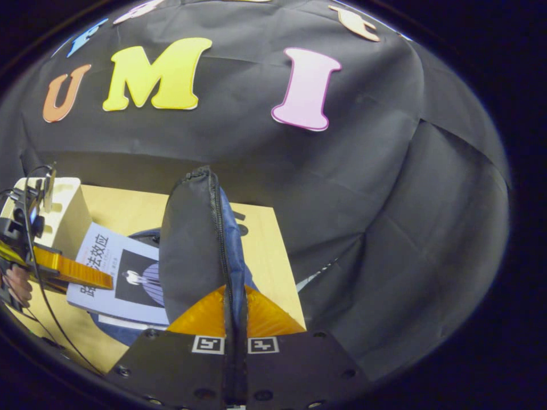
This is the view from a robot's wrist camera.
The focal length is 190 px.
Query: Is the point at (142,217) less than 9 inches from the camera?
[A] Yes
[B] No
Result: B
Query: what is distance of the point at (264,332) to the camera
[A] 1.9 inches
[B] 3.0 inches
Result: B
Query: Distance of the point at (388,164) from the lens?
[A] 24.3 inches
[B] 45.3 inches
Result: A
